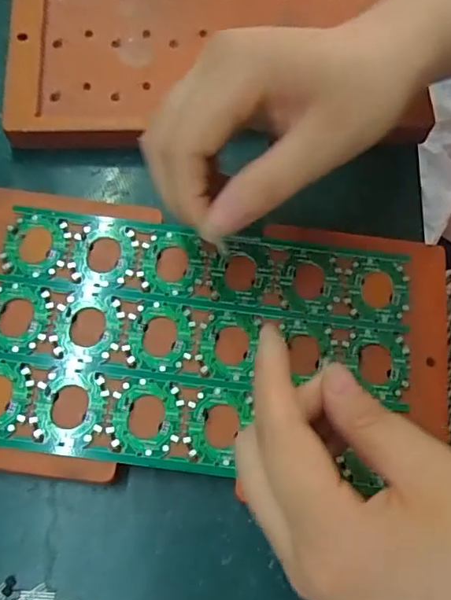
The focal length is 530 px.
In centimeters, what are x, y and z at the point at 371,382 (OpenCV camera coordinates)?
(6.9, 3.9, 24.9)

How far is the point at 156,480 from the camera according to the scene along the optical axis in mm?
239

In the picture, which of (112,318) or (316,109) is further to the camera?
(112,318)

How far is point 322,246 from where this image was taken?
0.909ft

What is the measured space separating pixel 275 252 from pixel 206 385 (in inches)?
3.09

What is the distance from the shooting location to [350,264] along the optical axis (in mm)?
274

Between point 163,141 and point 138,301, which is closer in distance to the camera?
point 163,141

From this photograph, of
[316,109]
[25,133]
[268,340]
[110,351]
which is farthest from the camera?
[25,133]

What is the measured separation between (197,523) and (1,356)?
0.117 metres

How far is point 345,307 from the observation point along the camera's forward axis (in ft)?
0.866

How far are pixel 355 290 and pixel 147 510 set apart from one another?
0.145 meters

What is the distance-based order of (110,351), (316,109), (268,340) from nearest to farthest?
(268,340) < (316,109) < (110,351)

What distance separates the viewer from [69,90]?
316mm

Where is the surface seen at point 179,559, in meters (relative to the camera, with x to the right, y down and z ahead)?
(-0.020, 0.114, 0.222)

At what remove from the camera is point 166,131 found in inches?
8.41

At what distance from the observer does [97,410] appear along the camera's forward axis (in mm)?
235

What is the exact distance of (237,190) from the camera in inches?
8.43

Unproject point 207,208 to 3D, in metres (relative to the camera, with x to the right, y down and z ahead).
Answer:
(-0.007, -0.035, 0.217)

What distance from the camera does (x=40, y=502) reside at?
9.13 inches

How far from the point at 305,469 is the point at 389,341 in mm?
121

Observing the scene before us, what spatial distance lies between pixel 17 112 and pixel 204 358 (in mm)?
172

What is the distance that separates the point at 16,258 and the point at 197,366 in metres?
0.105

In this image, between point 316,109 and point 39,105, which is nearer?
point 316,109
